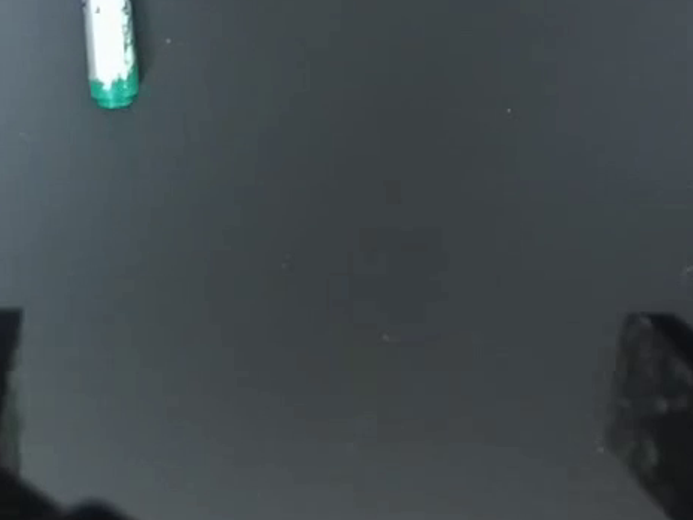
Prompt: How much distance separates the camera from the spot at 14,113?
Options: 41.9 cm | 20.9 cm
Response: 41.9 cm

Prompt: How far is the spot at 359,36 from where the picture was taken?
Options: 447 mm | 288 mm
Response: 447 mm

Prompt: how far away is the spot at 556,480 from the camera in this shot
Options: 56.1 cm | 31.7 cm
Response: 56.1 cm

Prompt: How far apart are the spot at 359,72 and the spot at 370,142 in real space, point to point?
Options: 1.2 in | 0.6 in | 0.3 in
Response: 1.2 in

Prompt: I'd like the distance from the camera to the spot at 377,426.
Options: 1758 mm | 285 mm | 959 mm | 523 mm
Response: 523 mm

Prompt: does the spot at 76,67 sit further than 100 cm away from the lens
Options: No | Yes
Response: No

